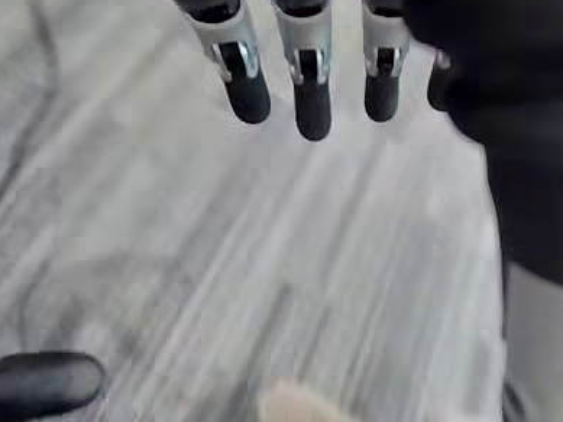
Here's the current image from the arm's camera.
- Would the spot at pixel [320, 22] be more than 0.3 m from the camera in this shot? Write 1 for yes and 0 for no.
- 0
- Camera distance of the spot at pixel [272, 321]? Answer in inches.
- From the viewpoint of this photo, the spot at pixel [272, 321] is 26.9 in away.
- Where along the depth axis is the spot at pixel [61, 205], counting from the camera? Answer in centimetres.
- The spot at pixel [61, 205] is at a depth of 66.5 cm.
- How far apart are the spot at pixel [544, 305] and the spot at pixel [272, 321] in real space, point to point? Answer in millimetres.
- As the crow flies, the spot at pixel [544, 305] to the spot at pixel [272, 321] is 633 mm.
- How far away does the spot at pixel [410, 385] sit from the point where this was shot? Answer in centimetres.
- The estimated depth of the spot at pixel [410, 385] from the camera is 70.1 cm.
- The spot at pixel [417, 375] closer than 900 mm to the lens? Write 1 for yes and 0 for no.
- 1
